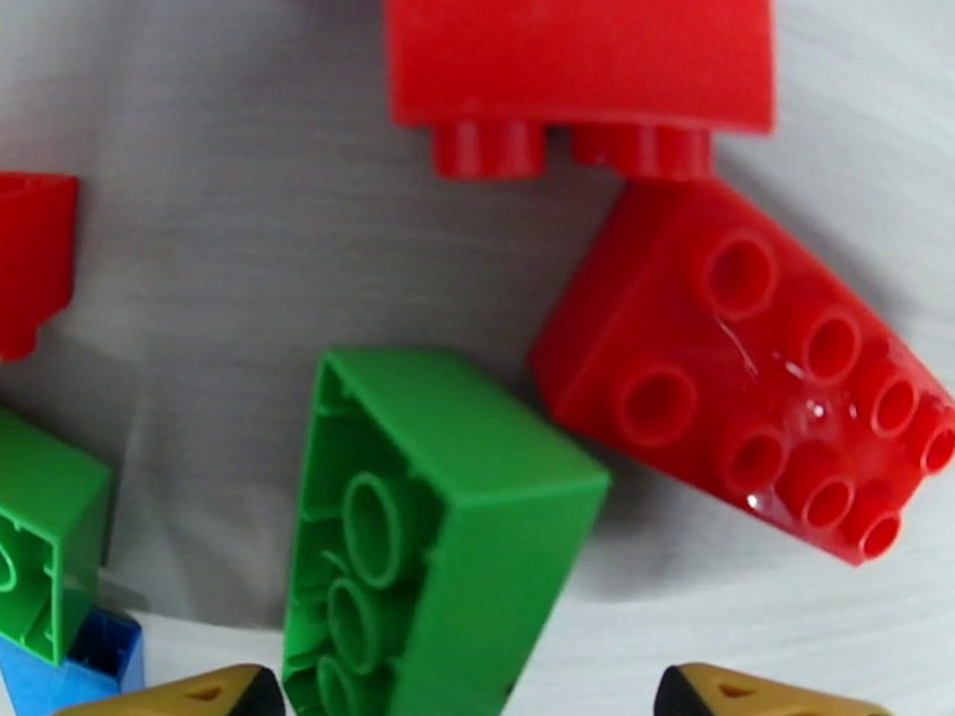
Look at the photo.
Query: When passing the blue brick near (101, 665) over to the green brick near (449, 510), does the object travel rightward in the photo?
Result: Yes
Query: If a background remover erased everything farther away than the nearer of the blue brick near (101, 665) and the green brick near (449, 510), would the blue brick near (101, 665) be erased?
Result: Yes
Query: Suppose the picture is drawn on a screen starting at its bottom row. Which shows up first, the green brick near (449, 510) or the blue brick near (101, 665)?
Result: The blue brick
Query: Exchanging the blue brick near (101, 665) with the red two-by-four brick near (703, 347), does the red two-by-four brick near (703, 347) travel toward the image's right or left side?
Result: Left
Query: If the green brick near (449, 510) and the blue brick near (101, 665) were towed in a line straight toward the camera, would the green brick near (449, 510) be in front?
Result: Yes
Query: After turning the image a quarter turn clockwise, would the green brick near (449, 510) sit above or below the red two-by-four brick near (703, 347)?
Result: Above
